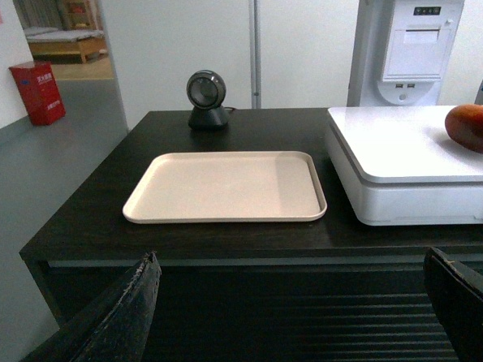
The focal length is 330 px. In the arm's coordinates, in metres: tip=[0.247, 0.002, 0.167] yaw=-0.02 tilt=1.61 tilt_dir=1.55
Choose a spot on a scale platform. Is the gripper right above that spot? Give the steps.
Scale platform: pixel (396, 194)
Going straight down, the gripper lands: below the picture
Error right in the picture ~ 0.160 m
Error up in the picture ~ 0.270 m
Picture right, in the arm's axes = (cos(yaw), sin(yaw)) = (cos(-0.02), sin(-0.02)) = (1.000, -0.020)
Picture up, in the arm's axes = (-sin(yaw), cos(yaw)) = (0.020, 1.000)
Move = error right * picture right + error up * picture up = 0.160 * (1.000, -0.020) + 0.270 * (0.020, 1.000) = (0.165, 0.267) m
New position = tip + move = (0.247, 0.002) + (0.165, 0.267) = (0.412, 0.269) m
Length of the move = sqrt(0.165**2 + 0.267**2) = 0.314 m
Lined up (within 0.02 m)? 0.314 >= 0.02, so no
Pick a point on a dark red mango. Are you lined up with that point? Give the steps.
Dark red mango: pixel (481, 128)
Going straight down, the gripper lands: below the picture
Error right in the picture ~ 0.276 m
Error up in the picture ~ 0.321 m
Picture right, in the arm's axes = (cos(yaw), sin(yaw)) = (cos(-0.02), sin(-0.02)) = (1.000, -0.020)
Picture up, in the arm's axes = (-sin(yaw), cos(yaw)) = (0.020, 1.000)
Move = error right * picture right + error up * picture up = 0.276 * (1.000, -0.020) + 0.321 * (0.020, 1.000) = (0.282, 0.315) m
New position = tip + move = (0.247, 0.002) + (0.282, 0.315) = (0.529, 0.317) m
Length of the move = sqrt(0.282**2 + 0.315**2) = 0.423 m
Lined up (within 0.02 m)? 0.423 >= 0.02, so no
